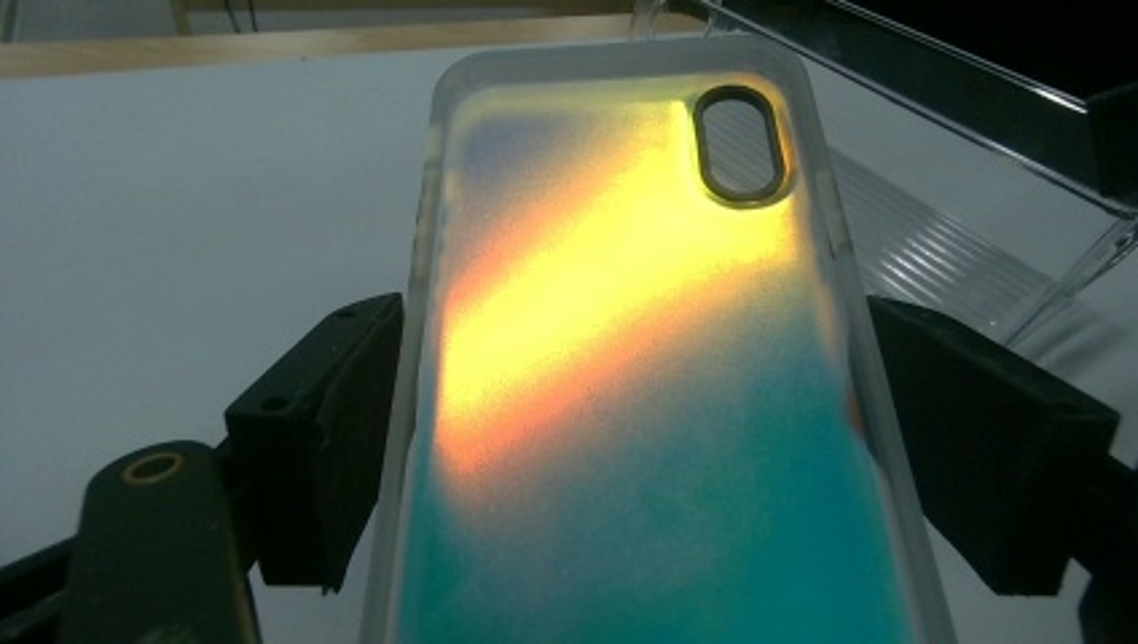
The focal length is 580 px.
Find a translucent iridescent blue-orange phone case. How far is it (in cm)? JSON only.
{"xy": [645, 489], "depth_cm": 7.6}
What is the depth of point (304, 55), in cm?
39.2
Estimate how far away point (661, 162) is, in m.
0.096
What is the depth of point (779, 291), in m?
0.084
